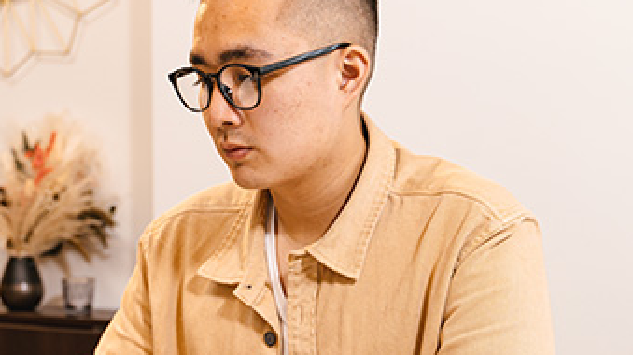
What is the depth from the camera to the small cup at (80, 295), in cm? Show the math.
Opposite edges: (78, 276), (78, 314)
Actual size parallel to the image plane ≈ 11.0 cm
Size in pixels = 314 - 276 = 38 px
Focal length ≈ 1090 px
Depth = focal length × actual size / size in pixels = 1090 × 11.0 / 38 = 315.5 cm
